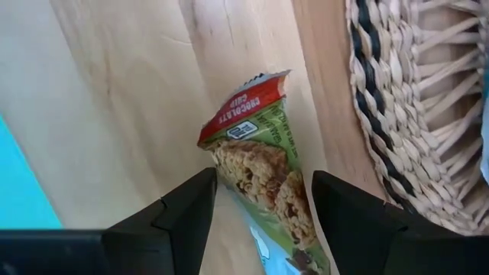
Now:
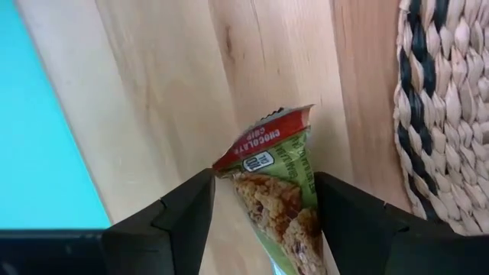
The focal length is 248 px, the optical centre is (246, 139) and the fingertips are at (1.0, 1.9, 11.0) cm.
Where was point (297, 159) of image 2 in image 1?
[279, 124]
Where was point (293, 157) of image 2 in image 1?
[275, 123]
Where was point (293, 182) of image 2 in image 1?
[279, 146]
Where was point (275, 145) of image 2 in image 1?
[255, 114]
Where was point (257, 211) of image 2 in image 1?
[247, 180]
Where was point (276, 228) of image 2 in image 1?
[267, 195]
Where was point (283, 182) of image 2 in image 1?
[269, 147]
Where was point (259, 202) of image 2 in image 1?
[248, 169]
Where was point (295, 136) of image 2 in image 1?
[273, 105]
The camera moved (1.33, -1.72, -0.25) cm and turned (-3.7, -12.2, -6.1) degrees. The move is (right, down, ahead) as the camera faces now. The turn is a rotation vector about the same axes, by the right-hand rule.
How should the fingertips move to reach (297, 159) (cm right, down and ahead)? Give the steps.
Match in image 1: (279, 124)
Lens distortion: small
Without the rotation = (279, 124) rotated by (3.7, 12.2, 6.1) degrees = (338, 113)
Shift in y = 113 - 159 = -46 px
Pixels from centre = 113 - 139 = -26 px
Depth = (focal length * move down - pixels from centre * move ahead) / shift = (248 * (-1.72) - (-26) * (-0.25)) / (-46) = (-426.56 - 6.5) / (-46) = -433.06 / (-46) = 9.4 cm
Right of the camera = (x - centre x) * depth / focal length = (297 - 246) * 9.4 / 248 = 1.9 cm
Down from the camera = (y - centre y) * depth / focal length = (159 - 139) * 9.4 / 248 = 0.8 cm
Offset = (right, down, depth) - fingertips = (1.9, 0.8, 9.4) - (1.0, 1.9, 11.0) = (0.9, -1.1, -1.6) cm
If I closed now, would that point be between the fingertips? maybe
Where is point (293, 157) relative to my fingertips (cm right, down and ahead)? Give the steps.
Match in image 1: (275, 123)
Lens distortion: small
Without the rotation = (275, 123) rotated by (3.7, 12.2, 6.1) degrees = (334, 112)
Shift in y = 112 - 157 = -45 px
Pixels from centre = 112 - 139 = -27 px
Depth = (focal length * move down - pixels from centre * move ahead) / shift = (248 * (-1.72) - (-27) * (-0.25)) / (-45) = (-426.56 - 6.75) / (-45) = -433.31 / (-45) = 9.6 cm
Right of the camera = (x - centre x) * depth / focal length = (293 - 246) * 9.6 / 248 = 1.8 cm
Down from the camera = (y - centre y) * depth / focal length = (157 - 139) * 9.6 / 248 = 0.7 cm
Offset = (right, down, depth) - fingertips = (1.8, 0.7, 9.6) - (1.0, 1.9, 11.0) = (0.8, -1.2, -1.4) cm
If I closed now, would that point be between the fingertips? maybe
